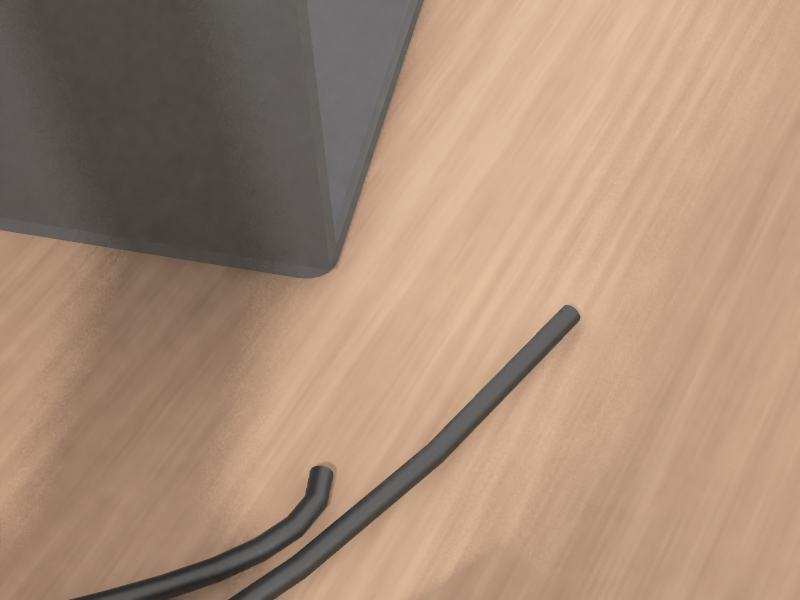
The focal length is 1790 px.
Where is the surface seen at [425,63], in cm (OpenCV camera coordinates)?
(0.9, -7.9, 59.9)

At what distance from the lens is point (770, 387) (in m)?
0.501

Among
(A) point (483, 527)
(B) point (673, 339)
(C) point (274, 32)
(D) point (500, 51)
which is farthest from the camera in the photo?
(D) point (500, 51)

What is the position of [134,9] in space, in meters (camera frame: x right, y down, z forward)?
(-0.064, -0.070, 0.430)

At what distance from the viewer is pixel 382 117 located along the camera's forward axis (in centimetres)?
57.1

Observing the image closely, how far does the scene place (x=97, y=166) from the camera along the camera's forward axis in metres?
0.496

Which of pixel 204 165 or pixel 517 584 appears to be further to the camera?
pixel 204 165

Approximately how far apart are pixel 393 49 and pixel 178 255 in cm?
10.9

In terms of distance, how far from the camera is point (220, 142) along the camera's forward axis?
1.551ft

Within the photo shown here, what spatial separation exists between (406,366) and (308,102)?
3.60 inches

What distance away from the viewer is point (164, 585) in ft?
1.457

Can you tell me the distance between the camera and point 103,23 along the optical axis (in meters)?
0.437

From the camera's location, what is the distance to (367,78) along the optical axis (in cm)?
57.4

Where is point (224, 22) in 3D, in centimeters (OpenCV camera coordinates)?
(-4.2, -6.6, 42.7)

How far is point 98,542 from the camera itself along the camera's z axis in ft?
1.510

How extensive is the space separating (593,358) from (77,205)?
0.155m

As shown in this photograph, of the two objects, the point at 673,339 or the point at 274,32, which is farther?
the point at 673,339

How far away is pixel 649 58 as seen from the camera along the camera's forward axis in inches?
23.76

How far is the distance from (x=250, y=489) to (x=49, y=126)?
0.112m

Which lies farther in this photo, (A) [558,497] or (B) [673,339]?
(B) [673,339]

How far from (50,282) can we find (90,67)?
0.092 metres

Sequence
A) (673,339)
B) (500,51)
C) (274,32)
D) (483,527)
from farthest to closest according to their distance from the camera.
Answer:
(500,51) > (673,339) > (483,527) > (274,32)
